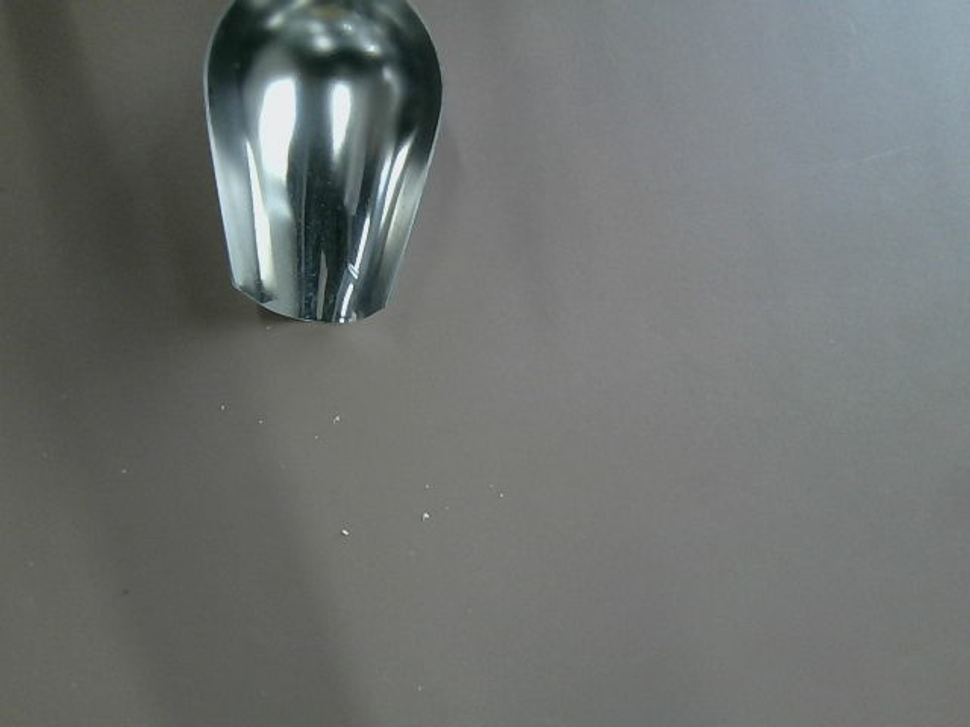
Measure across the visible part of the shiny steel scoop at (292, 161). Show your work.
Actual size ≈ 8.9 cm
Edge pixels: (214, 161), (429, 161)
Size in pixels = 429 − 214 = 215 px
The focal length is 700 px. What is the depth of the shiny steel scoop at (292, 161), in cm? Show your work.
Depth = focal length × actual size / size in pixels = 700 × 8.9 / 215 = 29.0 cm
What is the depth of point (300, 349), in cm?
33.2
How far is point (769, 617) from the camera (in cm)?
36.1
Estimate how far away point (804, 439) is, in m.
0.357
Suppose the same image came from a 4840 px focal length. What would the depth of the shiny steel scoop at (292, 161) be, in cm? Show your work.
Depth = focal length × actual size / size in pixels = 4840 × 8.9 / 215 = 200.4 cm
